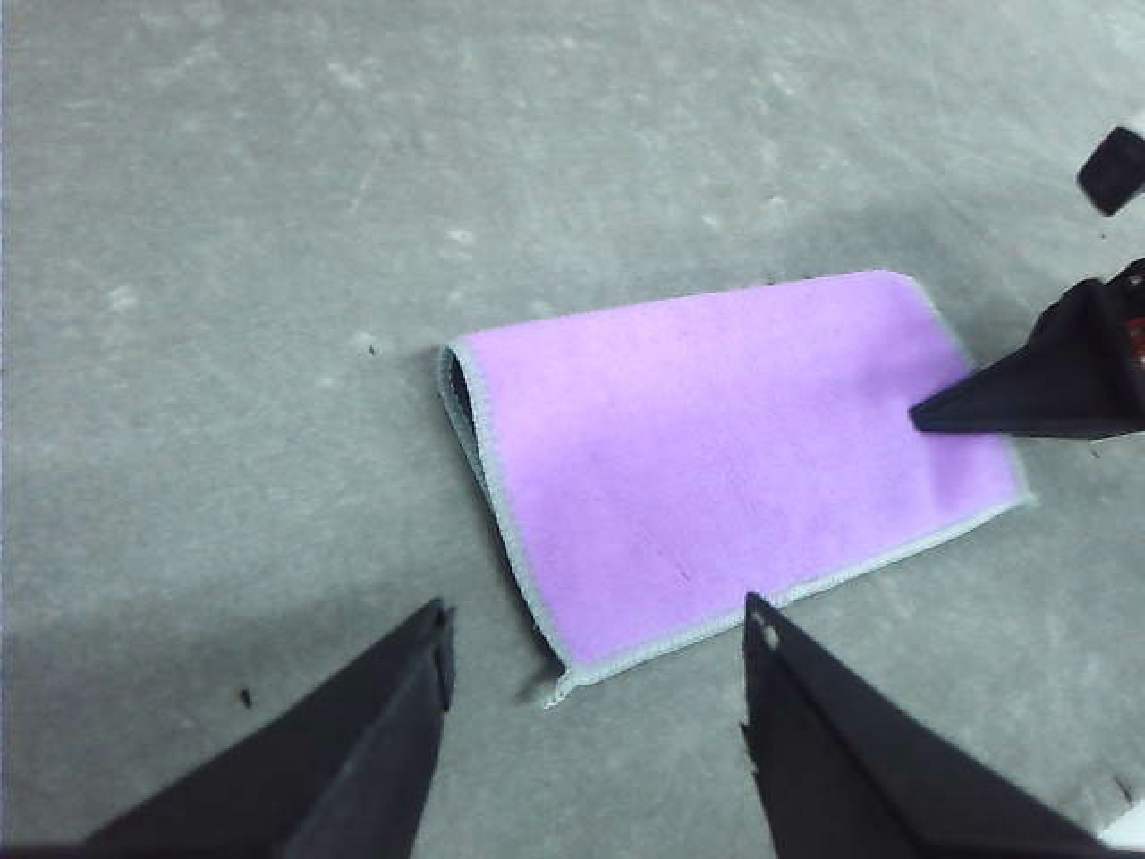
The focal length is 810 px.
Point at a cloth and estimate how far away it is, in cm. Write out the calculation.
Pixel: (682, 455)
Edges: (682, 298), (791, 598)
Size in pixels = sqrt((791 - 682)**2 + (598 - 298)**2) = 319 px
Physical size ~ 12.8 cm
Distance = focal length * physical size / size in pixels = 810 * 12.8 / 319 = 32.5 cm
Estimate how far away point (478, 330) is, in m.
0.32
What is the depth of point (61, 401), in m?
0.25
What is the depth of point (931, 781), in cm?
7.8
